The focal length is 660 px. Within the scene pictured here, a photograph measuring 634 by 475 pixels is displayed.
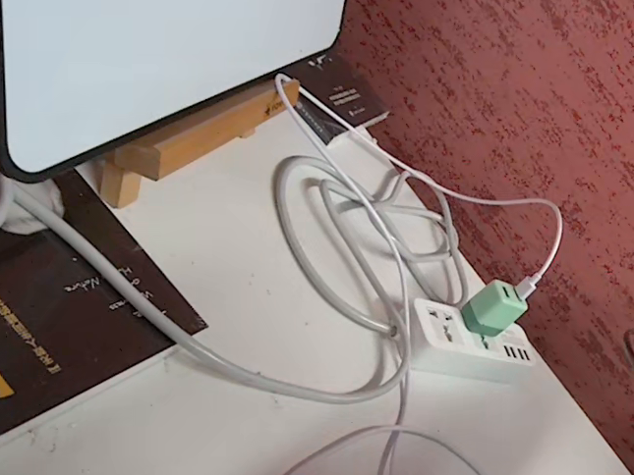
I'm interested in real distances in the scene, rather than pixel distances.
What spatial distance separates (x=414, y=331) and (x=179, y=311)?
19.6 centimetres

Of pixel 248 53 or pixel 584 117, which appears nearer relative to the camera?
pixel 248 53

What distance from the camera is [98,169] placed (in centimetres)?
48.2

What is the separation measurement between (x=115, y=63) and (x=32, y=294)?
0.391ft

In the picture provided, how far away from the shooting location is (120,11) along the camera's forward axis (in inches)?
15.60

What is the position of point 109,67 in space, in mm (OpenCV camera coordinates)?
(-96, -79, 402)

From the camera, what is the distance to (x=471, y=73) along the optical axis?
0.76 m

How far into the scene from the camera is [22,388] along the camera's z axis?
356 millimetres

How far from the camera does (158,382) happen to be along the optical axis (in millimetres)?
414

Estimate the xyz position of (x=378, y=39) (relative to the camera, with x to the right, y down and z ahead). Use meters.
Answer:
(0.079, -0.212, 0.812)

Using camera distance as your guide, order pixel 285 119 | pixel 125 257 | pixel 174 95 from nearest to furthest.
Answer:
pixel 125 257 → pixel 174 95 → pixel 285 119

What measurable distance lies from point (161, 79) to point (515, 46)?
41.7 centimetres

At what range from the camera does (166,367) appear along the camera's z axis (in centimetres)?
42.2

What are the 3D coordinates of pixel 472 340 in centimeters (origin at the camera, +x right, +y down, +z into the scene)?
(13.7, 8.5, 57.8)

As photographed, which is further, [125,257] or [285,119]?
[285,119]

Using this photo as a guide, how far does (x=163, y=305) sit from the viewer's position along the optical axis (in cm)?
43.2

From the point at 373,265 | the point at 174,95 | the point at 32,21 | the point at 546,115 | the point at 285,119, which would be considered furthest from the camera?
the point at 546,115

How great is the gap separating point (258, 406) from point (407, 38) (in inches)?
19.36

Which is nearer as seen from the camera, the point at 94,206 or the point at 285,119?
the point at 94,206

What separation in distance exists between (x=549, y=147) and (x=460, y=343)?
0.27 m

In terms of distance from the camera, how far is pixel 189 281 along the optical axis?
0.47 m

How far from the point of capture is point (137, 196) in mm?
489

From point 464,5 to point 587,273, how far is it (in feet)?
1.02
